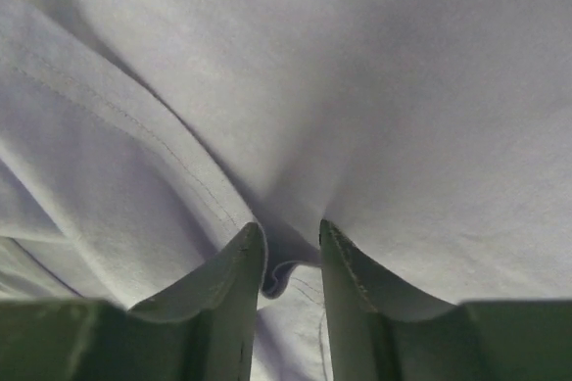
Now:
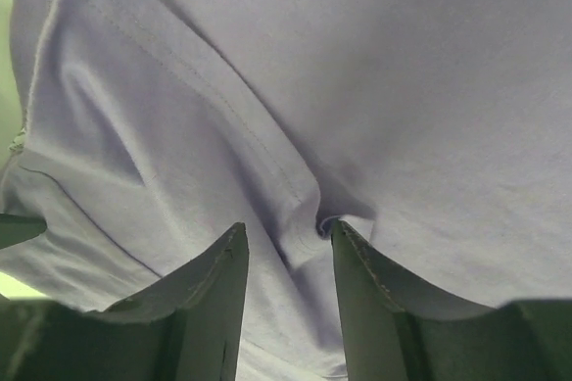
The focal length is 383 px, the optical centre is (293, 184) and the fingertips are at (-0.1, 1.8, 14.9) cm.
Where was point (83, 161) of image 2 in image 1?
out of view
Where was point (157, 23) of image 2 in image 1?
[74, 63]
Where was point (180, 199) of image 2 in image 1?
[114, 257]
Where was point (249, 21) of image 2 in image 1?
[180, 58]
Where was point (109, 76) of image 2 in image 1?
[14, 134]
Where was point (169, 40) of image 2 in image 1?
[92, 81]
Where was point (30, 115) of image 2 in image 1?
out of view
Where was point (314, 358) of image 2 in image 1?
out of view
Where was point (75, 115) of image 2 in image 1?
out of view
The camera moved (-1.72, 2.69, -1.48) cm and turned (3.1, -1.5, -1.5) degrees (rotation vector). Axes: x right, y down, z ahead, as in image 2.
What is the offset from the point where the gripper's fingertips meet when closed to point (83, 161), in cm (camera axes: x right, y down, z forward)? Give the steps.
In image 1: out of view, so can't triangulate
Depth by eye ≈ 14.5 cm
Right of the camera = (x - centre x) × depth / focal length = (83 - 293) × 14.5 / 383 = -8.0 cm
Down from the camera = (y - centre y) × depth / focal length = (161 - 184) × 14.5 / 383 = -0.9 cm
From the fingertips = (right, down, depth) - fingertips = (-8.0, -0.9, 14.5) - (-0.1, 1.8, 14.9) = (-7.9, -2.7, -0.4) cm
Between the fingers? no
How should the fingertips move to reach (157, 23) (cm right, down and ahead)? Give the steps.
In image 1: (74, 63)
Lens distortion: small
With the camera's turn undone = (74, 63) rotated by (-3.1, 1.5, 1.5) degrees = (93, 82)
Parallax in x = 93 - 157 = -64 px
Pixels from centre = 93 - 293 = -200 px
Depth = (focal length × move right - pixels from centre × move ahead) / parallax = (383 × (-1.72) - (-200) × (-1.48)) / (-64) = (-658.76 - 296) / (-64) = -954.76 / (-64) = 14.9 cm
Right of the camera = (x - centre x) × depth / focal length = (157 - 293) × 14.9 / 383 = -5.3 cm
Down from the camera = (y - centre y) × depth / focal length = (23 - 184) × 14.9 / 383 = -6.3 cm
From the fingertips = (right, down, depth) - fingertips = (-5.3, -6.3, 14.9) - (-0.1, 1.8, 14.9) = (-5.2, -8.1, 0.0) cm
Between the fingers? no
